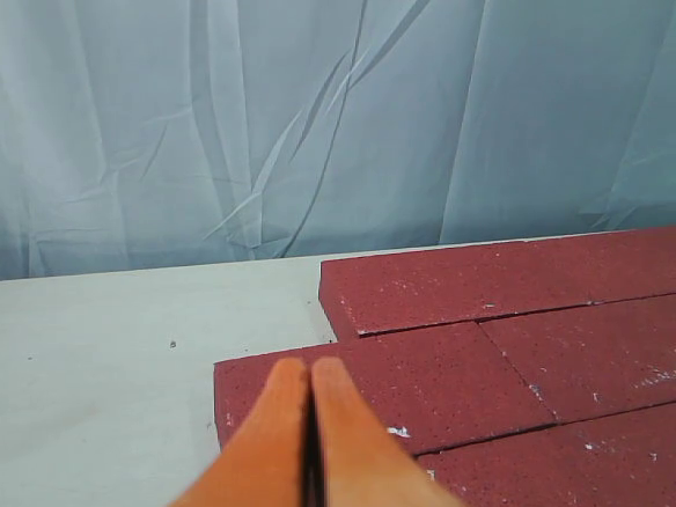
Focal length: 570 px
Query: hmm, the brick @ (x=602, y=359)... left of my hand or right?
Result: right
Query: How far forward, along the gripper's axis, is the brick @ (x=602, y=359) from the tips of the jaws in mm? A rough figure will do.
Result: 317
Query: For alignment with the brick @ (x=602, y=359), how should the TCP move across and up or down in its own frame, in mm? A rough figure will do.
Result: right by 247, down by 181
